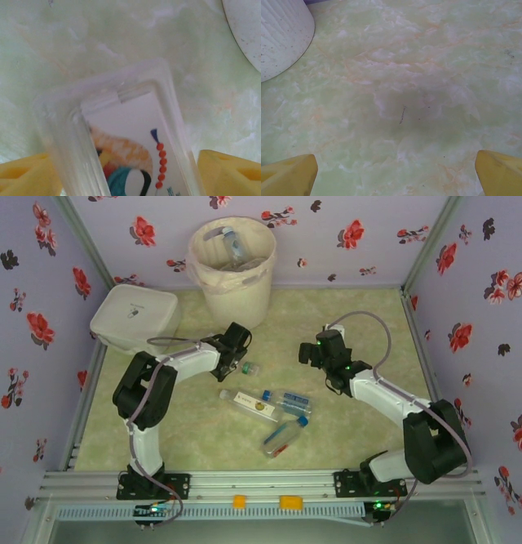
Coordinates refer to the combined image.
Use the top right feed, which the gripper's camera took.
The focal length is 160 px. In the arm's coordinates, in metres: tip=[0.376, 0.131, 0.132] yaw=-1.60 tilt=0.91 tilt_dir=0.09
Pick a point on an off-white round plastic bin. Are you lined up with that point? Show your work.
Off-white round plastic bin: at (281, 36)
Where the gripper would land if lowered vertically: (409, 169)
Offset right in the picture ≈ -0.188 m
Offset up in the picture ≈ 0.194 m
Picture right, in the arm's axes = (cos(yaw), sin(yaw)) = (cos(-1.60), sin(-1.60)) = (-0.029, -1.000)
Picture up, in the arm's axes = (-sin(yaw), cos(yaw)) = (1.000, -0.029)
Move = offset right * picture right + offset up * picture up = -0.188 * (-0.029, -1.000) + 0.194 * (1.000, -0.029) = (0.199, 0.182) m
Target = tip + move = (0.376, 0.131) + (0.199, 0.182) = (0.575, 0.313) m
Distance to move = sqrt(0.199^2 + 0.182^2) = 0.270 m
Lined up (within 0.02 m)? 0.270 >= 0.02, so no
